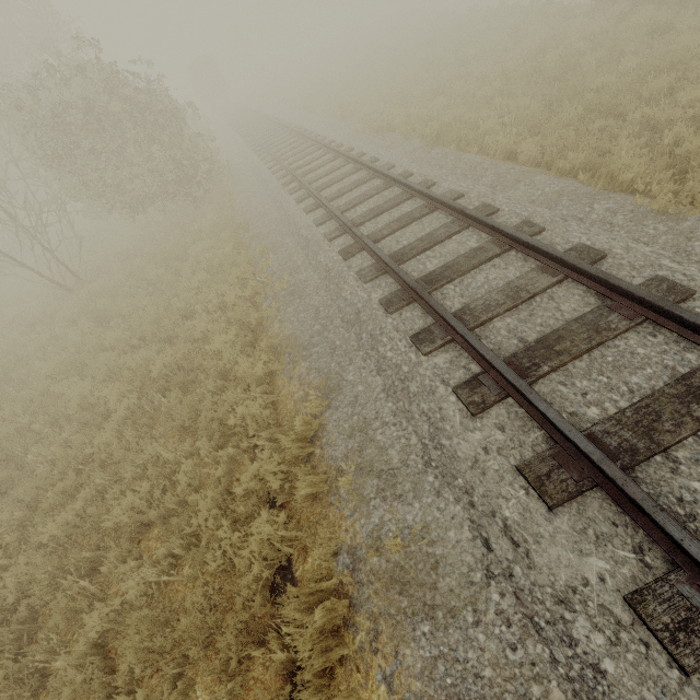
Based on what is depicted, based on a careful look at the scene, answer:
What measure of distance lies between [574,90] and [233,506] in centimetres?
1167

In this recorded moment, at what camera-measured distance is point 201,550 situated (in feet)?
12.9

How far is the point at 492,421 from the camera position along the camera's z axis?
10.9 feet

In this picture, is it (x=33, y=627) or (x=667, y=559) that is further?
(x=33, y=627)

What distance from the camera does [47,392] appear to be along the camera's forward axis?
814 cm

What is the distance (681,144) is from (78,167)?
16.4m

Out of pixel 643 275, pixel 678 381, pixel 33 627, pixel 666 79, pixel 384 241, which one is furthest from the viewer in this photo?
pixel 666 79

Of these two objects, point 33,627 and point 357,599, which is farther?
point 33,627

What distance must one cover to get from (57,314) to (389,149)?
11928mm

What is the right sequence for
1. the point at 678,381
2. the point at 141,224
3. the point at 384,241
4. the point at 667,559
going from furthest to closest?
1. the point at 141,224
2. the point at 384,241
3. the point at 678,381
4. the point at 667,559

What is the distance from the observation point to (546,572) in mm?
2465

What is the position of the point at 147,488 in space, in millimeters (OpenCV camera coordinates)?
(-2658, 1813, 4586)

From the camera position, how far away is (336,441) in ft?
13.2

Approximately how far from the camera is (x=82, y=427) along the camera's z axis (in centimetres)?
674

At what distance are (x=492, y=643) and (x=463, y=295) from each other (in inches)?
140

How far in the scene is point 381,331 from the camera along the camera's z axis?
15.6 ft

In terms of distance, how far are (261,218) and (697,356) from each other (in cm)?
981

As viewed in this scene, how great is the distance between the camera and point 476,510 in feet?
9.67

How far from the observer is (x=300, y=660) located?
3.12 meters

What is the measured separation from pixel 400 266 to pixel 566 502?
156 inches

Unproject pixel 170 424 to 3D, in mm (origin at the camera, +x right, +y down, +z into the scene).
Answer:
(-2870, 1195, 5582)

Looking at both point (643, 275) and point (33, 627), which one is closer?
point (643, 275)
